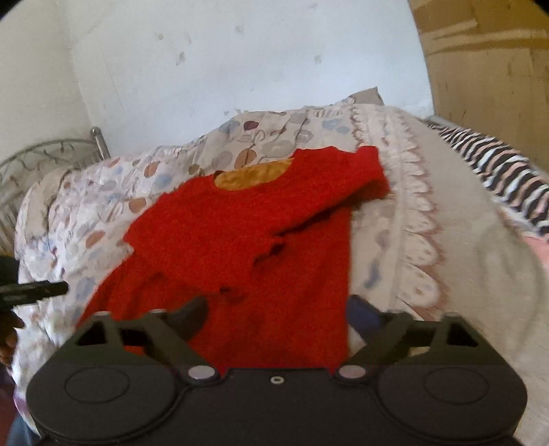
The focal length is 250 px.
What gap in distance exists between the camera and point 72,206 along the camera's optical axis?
0.684 metres

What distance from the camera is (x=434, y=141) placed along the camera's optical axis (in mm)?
430

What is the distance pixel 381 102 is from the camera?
3.383 ft

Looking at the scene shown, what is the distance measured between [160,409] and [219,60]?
1.611 m

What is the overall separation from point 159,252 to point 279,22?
1.399 metres

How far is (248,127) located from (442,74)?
1.027 meters

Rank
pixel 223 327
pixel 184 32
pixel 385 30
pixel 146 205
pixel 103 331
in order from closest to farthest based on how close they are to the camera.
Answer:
pixel 103 331
pixel 223 327
pixel 146 205
pixel 385 30
pixel 184 32

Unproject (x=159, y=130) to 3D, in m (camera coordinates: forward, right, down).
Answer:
(1.508, -0.801, -0.715)

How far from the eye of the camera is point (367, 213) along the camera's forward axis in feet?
0.977

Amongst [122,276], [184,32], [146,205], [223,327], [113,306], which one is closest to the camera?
[223,327]

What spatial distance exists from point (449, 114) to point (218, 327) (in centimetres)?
135.7

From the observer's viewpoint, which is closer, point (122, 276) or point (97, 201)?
point (122, 276)

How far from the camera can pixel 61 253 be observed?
0.555 metres

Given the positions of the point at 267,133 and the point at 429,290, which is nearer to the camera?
the point at 429,290

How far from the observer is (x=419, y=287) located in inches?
7.00

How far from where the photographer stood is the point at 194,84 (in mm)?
1308

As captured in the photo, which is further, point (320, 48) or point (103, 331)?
point (320, 48)

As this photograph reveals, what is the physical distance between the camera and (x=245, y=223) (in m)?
0.332

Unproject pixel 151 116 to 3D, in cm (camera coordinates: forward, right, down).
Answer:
(145.5, -85.8, -81.6)

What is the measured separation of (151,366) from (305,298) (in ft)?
0.494

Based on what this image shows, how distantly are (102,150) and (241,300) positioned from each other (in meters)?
2.050

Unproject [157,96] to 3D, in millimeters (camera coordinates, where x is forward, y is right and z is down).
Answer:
(1373, -790, -921)

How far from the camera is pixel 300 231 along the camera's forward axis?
0.298 m
